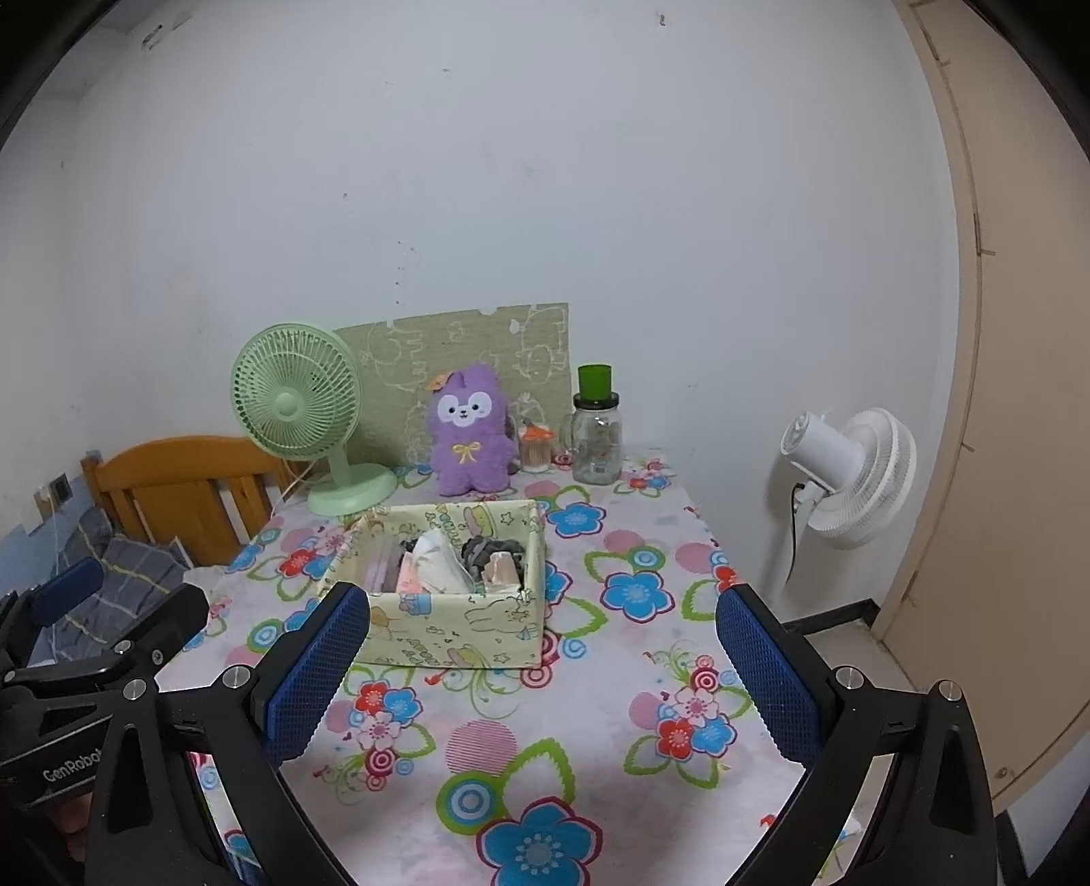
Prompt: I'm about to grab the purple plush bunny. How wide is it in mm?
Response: Approximately 125 millimetres.

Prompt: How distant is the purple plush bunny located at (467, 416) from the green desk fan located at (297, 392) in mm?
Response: ~274 millimetres

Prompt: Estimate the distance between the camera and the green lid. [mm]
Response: Maybe 613 millimetres.

